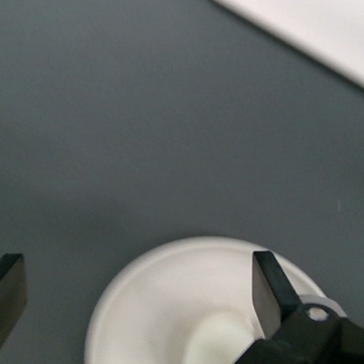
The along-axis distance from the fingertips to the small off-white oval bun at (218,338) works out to 13.4 cm.
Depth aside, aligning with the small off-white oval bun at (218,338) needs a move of 5.3 cm to the right and 11.5 cm down.
